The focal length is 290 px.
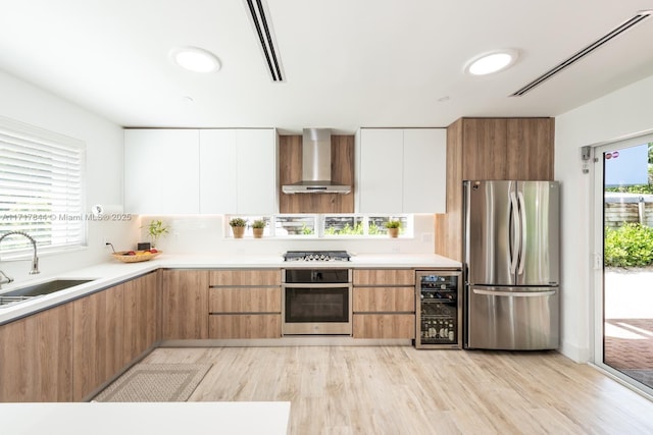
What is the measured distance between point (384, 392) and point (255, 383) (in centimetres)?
108

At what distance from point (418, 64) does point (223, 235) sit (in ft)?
9.67

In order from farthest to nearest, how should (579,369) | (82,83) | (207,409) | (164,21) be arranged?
(579,369), (82,83), (164,21), (207,409)

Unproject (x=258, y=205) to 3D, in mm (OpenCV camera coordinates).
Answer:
(-802, -145, 3453)

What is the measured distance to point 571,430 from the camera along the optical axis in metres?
1.98

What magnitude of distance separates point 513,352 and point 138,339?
3.72 metres

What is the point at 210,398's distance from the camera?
2273 mm

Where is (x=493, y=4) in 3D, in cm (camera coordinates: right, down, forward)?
(82, -105, 144)

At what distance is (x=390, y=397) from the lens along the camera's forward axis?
2.31 m

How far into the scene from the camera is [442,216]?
142 inches

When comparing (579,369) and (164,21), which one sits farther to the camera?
(579,369)

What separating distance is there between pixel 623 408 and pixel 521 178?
2.05m

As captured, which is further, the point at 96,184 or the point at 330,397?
the point at 96,184

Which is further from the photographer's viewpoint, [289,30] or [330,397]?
[330,397]

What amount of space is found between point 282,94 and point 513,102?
2.11 meters

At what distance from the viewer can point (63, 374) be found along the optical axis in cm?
195

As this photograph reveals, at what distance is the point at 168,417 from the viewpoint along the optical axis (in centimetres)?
71

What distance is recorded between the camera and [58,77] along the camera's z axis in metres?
2.20

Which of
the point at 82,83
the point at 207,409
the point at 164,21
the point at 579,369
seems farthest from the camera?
the point at 579,369

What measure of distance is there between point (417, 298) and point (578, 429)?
1.48 metres

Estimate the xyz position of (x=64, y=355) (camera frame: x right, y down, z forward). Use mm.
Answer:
(-1753, 922, 1957)

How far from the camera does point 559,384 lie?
2477 millimetres

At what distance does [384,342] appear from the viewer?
3.19 metres
